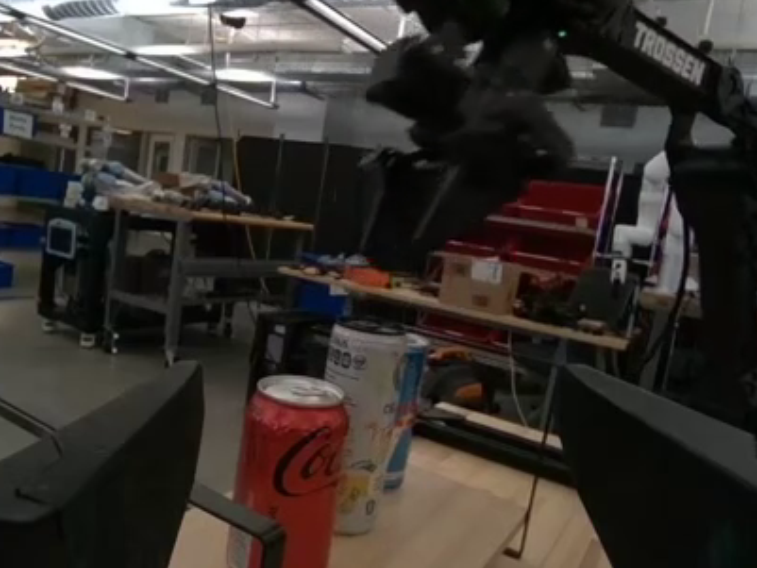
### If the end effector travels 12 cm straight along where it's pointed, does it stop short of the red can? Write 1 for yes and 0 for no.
1

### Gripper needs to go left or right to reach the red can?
Left

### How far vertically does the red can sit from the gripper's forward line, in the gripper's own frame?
Down 13.6 cm

